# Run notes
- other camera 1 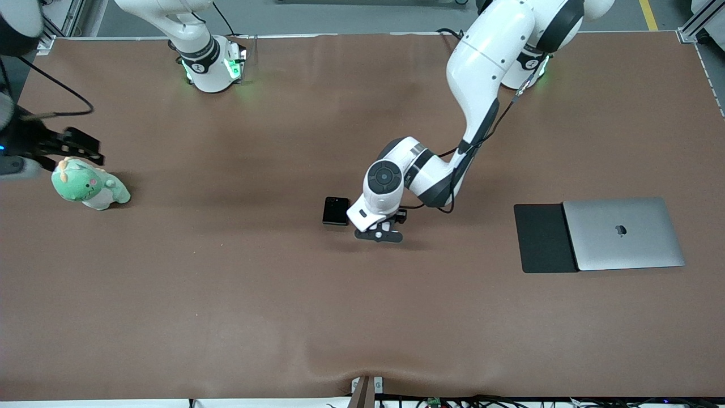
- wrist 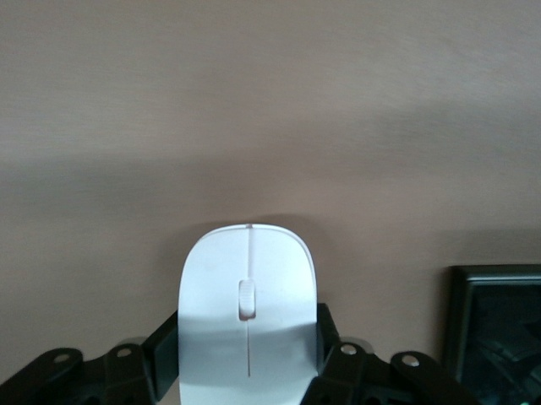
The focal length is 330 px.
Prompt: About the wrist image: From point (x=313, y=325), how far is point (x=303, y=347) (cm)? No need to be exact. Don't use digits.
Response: one centimetre

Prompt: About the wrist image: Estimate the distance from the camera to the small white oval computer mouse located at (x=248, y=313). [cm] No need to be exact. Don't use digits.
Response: thirteen centimetres

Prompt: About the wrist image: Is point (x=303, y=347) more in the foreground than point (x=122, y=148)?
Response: yes

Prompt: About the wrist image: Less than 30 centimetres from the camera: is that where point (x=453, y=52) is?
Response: yes

